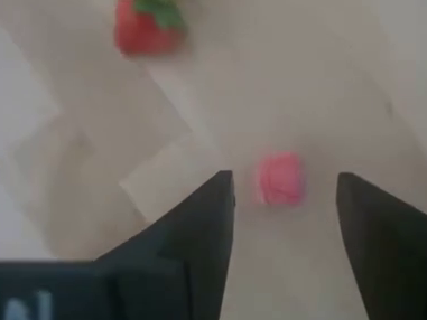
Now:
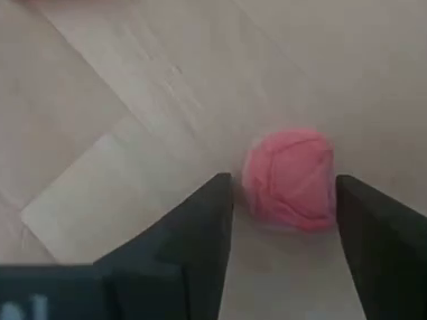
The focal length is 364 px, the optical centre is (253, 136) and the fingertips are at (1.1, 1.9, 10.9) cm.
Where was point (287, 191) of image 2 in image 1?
[279, 186]
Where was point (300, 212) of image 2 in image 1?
[286, 195]
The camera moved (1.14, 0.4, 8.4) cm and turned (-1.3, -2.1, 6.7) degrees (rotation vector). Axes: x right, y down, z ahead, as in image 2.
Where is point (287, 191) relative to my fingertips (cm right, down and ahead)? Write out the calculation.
In image 1: (279, 186)
Lens distortion: small
Without the rotation = (279, 186) rotated by (1.3, 2.1, -6.7) degrees = (298, 174)
Parallax in y = 174 - 191 = -17 px
Pixels from centre = 174 - 136 = 38 px
Depth = (focal length * move down - pixels from centre * move ahead) / parallax = (364 * 0.4 - 38 * 8.4) / (-17) = (145.6 - 319.2) / (-17) = -173.6 / (-17) = 10.2 cm
Right of the camera = (x - centre x) * depth / focal length = (287 - 253) * 10.2 / 364 = 1.0 cm
Down from the camera = (y - centre y) * depth / focal length = (191 - 136) * 10.2 / 364 = 1.5 cm
Offset = (right, down, depth) - fingertips = (1.0, 1.5, 10.2) - (1.1, 1.9, 10.9) = (-0.1, -0.4, -0.7) cm
If I closed now, would that point be between the fingertips? yes
